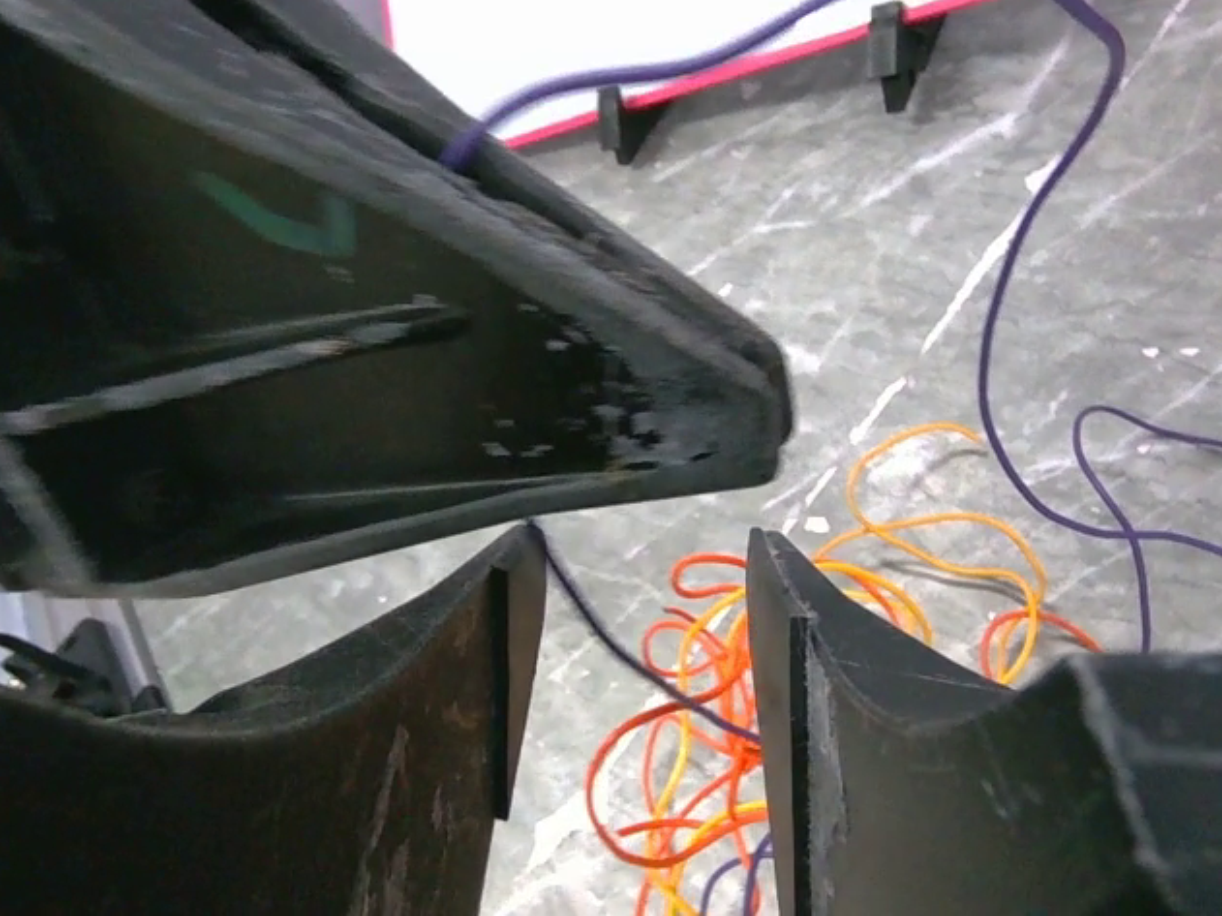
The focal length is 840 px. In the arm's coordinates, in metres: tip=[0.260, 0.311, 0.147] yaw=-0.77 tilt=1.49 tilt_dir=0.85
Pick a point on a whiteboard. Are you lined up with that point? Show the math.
Whiteboard: at (492, 39)
Going straight down, the gripper lands at: (643, 552)
Error right in the picture ≈ -0.156 m
Error up in the picture ≈ 0.409 m
Picture right, in the arm's axes = (cos(yaw), sin(yaw)) = (cos(-0.77), sin(-0.77)) = (0.718, -0.696)
Picture up, in the arm's axes = (-sin(yaw), cos(yaw)) = (0.696, 0.718)
Move = error right · picture right + error up · picture up = -0.156 · (0.718, -0.696) + 0.409 · (0.696, 0.718) = (0.173, 0.402) m
New position = tip + move = (0.260, 0.311) + (0.173, 0.402) = (0.433, 0.713) m
Distance to move = √(0.173² + 0.402²) = 0.438 m
Lined up (within 0.02 m)? 0.438 ≥ 0.02, so no
